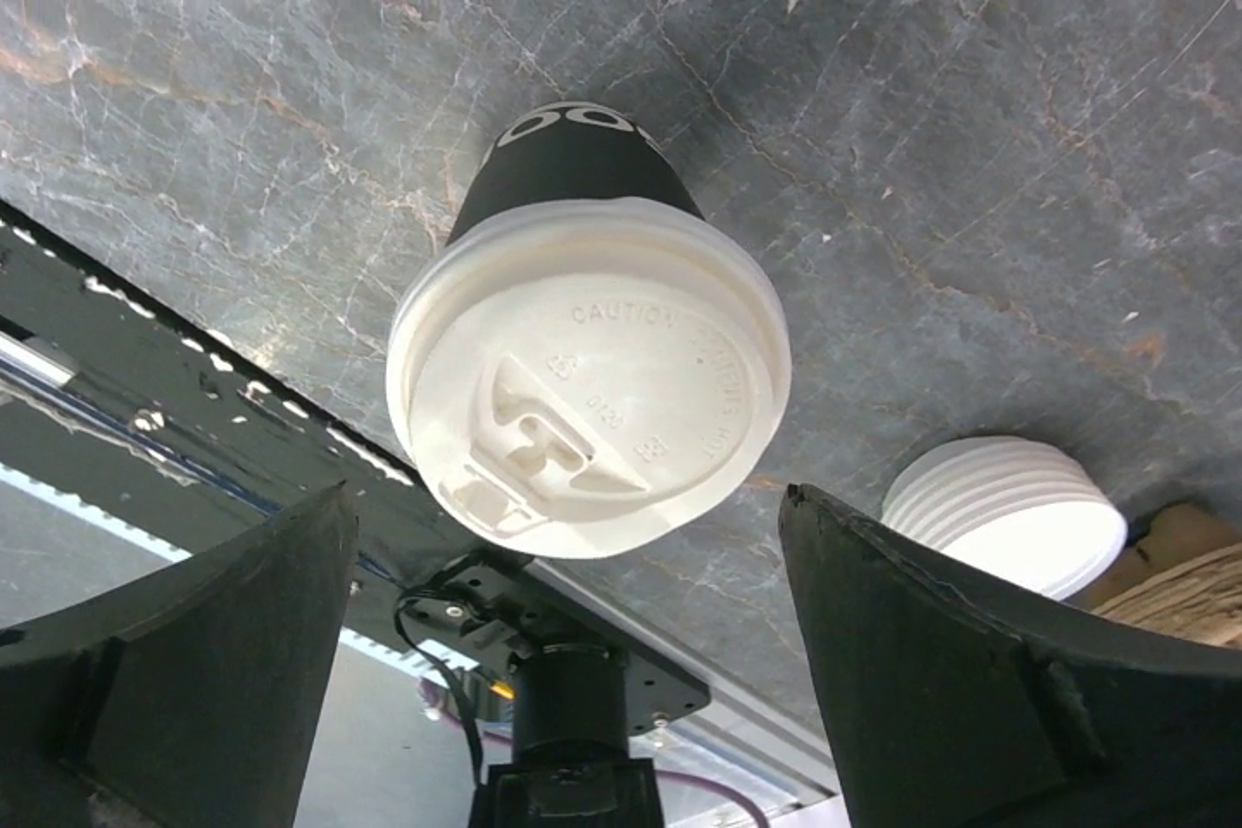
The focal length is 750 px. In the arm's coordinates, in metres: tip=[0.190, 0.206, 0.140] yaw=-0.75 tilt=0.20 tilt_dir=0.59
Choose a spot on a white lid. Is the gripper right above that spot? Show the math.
White lid: at (592, 366)
Going straight down, the gripper lands at: (566, 462)
Offset right in the image ~ 0.005 m
Offset up in the image ~ 0.024 m
Image right, in the arm's axes = (cos(yaw), sin(yaw)) = (cos(-0.75), sin(-0.75)) = (0.732, -0.682)
Image up, in the arm's axes = (-sin(yaw), cos(yaw)) = (0.682, 0.732)
Move = offset right * image right + offset up * image up = 0.005 * (0.732, -0.682) + 0.024 * (0.682, 0.732) = (0.020, 0.014) m
Goal = tip + move = (0.190, 0.206) + (0.020, 0.014) = (0.210, 0.220) m
Length of the move = sqrt(0.020**2 + 0.014**2) = 0.024 m
Lined up (within 0.02 m)? 0.024 >= 0.02, so no
